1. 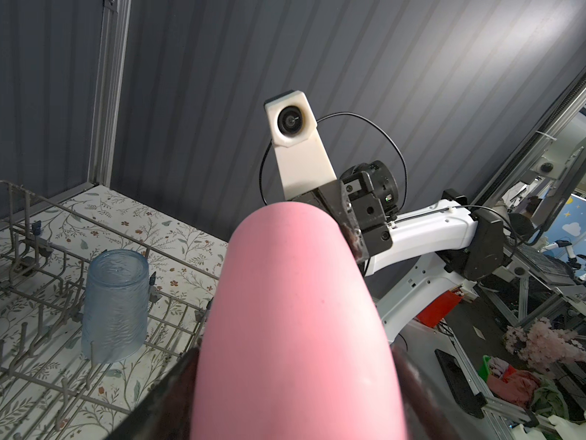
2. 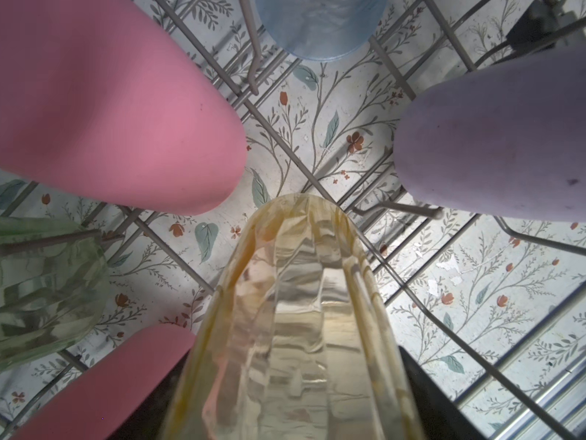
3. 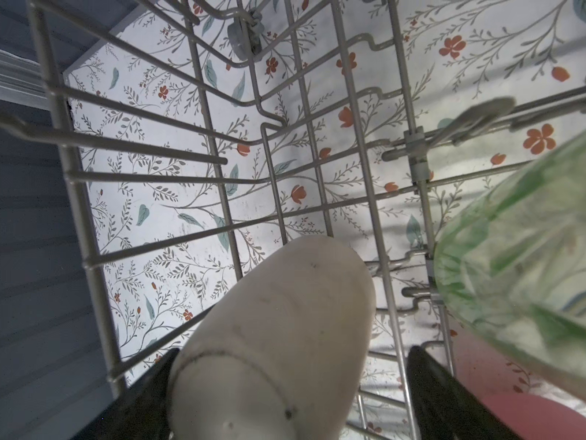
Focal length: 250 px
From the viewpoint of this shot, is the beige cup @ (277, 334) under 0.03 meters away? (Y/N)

N

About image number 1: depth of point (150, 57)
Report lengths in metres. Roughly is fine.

0.60 meters

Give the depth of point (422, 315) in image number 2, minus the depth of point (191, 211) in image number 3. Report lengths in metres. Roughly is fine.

-0.05 meters

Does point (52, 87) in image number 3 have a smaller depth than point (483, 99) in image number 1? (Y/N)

Y

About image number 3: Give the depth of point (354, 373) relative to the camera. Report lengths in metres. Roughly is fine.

0.09 meters

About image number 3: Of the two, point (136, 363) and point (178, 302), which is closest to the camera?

point (136, 363)

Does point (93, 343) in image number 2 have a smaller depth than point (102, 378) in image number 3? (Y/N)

Y

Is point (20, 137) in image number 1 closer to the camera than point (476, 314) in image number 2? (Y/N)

N

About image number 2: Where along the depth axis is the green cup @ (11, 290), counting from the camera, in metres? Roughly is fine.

0.12 meters

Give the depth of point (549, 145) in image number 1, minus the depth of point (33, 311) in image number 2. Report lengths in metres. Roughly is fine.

0.48 meters

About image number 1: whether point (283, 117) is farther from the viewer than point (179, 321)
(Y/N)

N

